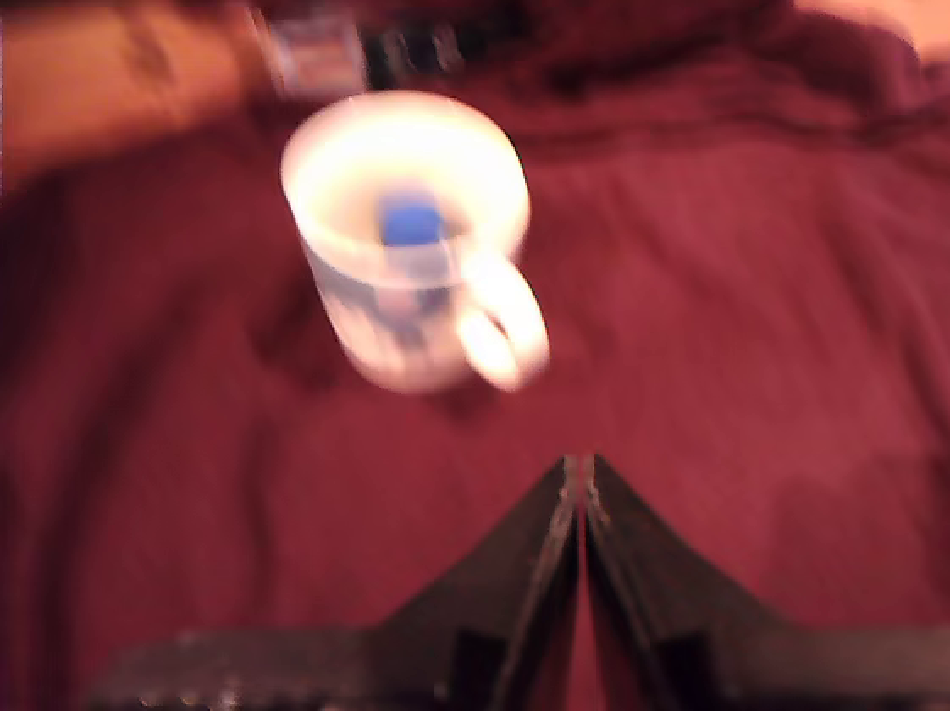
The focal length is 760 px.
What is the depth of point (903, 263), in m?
0.373
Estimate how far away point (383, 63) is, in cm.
38.9
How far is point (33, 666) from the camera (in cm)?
22.9
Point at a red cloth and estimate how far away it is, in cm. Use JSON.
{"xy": [803, 263], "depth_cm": 37.2}
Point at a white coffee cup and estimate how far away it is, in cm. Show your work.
Position in the image: (419, 314)
Endpoints: (308, 259), (524, 230)
Span in the image = √((524 - 308)² + (259 - 230)²) = 218 px
Actual span ≈ 7.6 cm
Depth = focal length · actual span / span in the image = 760 · 7.6 / 218 = 26.5 cm
